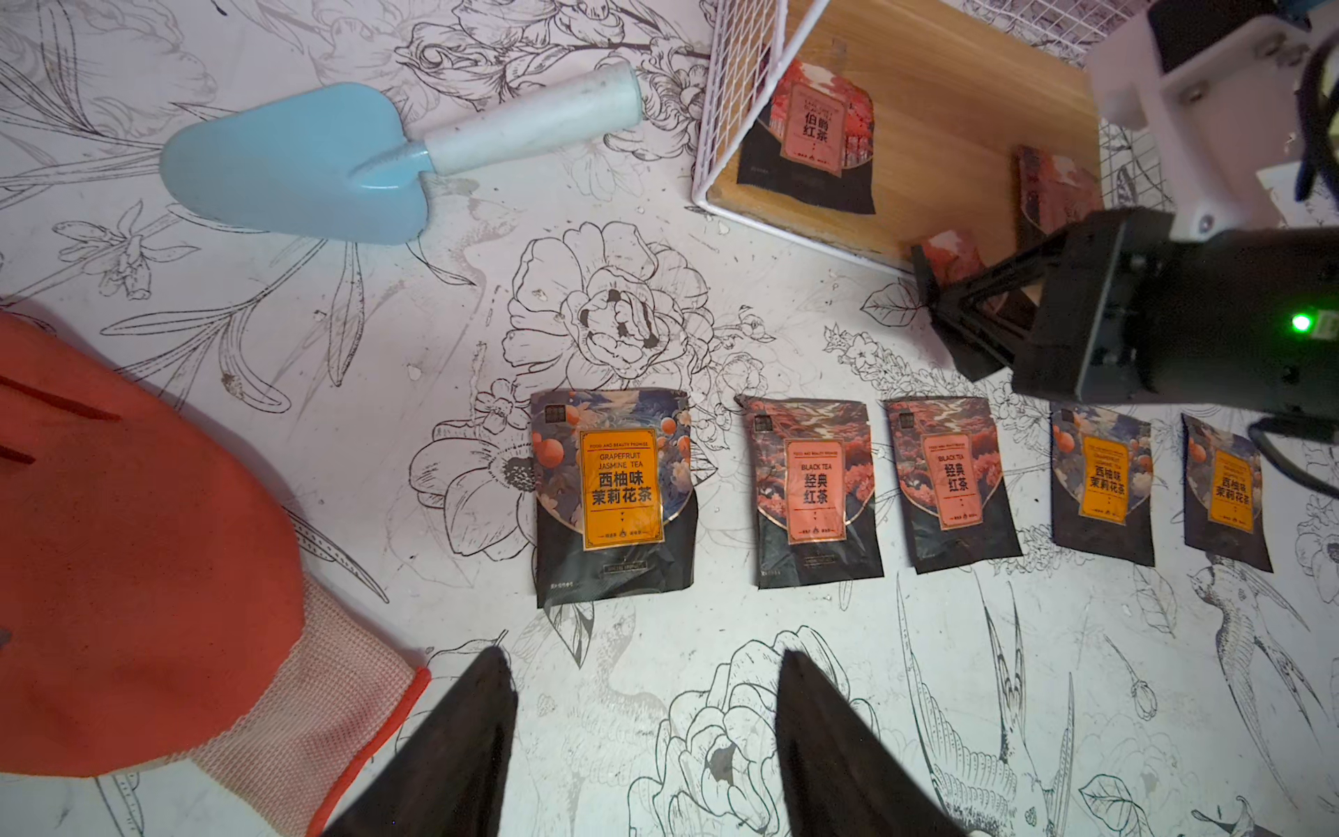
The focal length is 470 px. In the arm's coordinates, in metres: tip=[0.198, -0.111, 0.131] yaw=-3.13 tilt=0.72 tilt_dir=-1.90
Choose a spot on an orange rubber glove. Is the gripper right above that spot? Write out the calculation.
Orange rubber glove: at (131, 550)
Going straight down, the gripper lands at: (572, 589)
Gap right in the image ≈ -0.155 m
Gap up in the image ≈ 0.019 m
Image right, in the arm's axes = (cos(yaw), sin(yaw)) = (cos(-3.13), sin(-3.13)) = (-1.000, -0.012)
Image up, in the arm's axes = (-sin(yaw), cos(yaw)) = (0.012, -1.000)
Move = gap right × image right + gap up × image up = -0.155 × (-1.000, -0.012) + 0.019 × (0.012, -1.000) = (0.155, -0.017) m
Target = tip + move = (0.198, -0.111) + (0.155, -0.017) = (0.353, -0.128) m
Length of the move = √(0.155² + (-0.017)²) = 0.156 m
Lined up (within 0.02 m)? 0.156 ≥ 0.02, so no
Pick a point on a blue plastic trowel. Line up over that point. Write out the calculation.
Blue plastic trowel: at (304, 162)
Going straight down, the gripper lands at: (572, 589)
Gap right in the image ≈ -0.120 m
Gap up in the image ≈ 0.168 m
Image right, in the arm's axes = (cos(yaw), sin(yaw)) = (cos(-3.13), sin(-3.13)) = (-1.000, -0.012)
Image up, in the arm's axes = (-sin(yaw), cos(yaw)) = (0.012, -1.000)
Move = gap right × image right + gap up × image up = -0.120 × (-1.000, -0.012) + 0.168 × (0.012, -1.000) = (0.122, -0.167) m
Target = tip + move = (0.198, -0.111) + (0.122, -0.167) = (0.320, -0.278) m
Length of the move = √(0.122² + (-0.167)²) = 0.207 m
Lined up before moving (within 0.02 m)? 0.207 ≥ 0.02, so no
